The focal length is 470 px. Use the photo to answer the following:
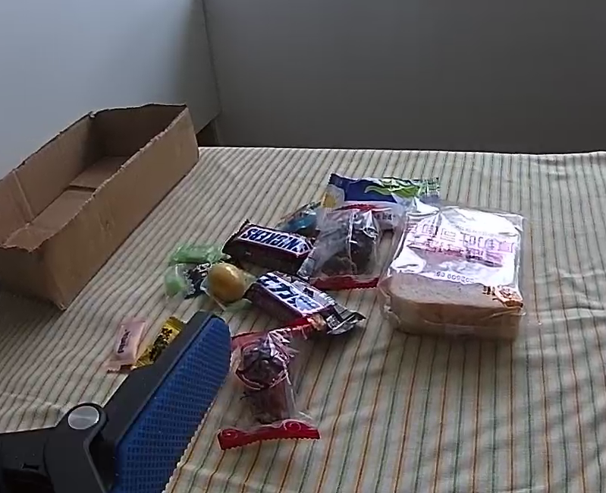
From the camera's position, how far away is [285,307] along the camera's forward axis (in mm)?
296

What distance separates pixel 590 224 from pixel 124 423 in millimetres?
366

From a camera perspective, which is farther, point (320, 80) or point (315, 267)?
point (320, 80)

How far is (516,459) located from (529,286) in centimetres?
13.3

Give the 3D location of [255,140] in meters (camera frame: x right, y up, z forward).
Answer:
(-0.108, 0.227, 1.012)

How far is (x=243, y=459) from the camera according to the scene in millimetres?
233

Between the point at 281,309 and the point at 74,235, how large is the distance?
180 mm

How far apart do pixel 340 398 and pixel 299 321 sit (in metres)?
0.053

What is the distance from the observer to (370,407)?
0.245 m

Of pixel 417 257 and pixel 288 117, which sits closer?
pixel 417 257

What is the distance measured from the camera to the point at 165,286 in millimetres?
343

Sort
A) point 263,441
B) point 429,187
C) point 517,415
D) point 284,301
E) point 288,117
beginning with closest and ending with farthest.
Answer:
1. point 517,415
2. point 263,441
3. point 284,301
4. point 429,187
5. point 288,117

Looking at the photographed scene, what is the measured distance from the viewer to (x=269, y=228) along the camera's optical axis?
1.215 feet

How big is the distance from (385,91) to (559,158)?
50.2 centimetres

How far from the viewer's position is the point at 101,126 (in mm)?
544

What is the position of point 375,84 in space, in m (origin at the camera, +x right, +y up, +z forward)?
(0.132, 0.309, 0.850)

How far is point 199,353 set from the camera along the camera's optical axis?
102 mm

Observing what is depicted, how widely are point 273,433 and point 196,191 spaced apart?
29.1cm

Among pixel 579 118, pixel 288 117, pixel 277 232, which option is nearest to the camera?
pixel 277 232

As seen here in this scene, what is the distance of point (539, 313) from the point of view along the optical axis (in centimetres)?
27.0

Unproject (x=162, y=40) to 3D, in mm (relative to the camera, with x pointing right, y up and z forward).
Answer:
(-270, 351, 759)

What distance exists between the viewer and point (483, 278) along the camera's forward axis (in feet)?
0.847

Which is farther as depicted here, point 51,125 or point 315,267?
point 51,125
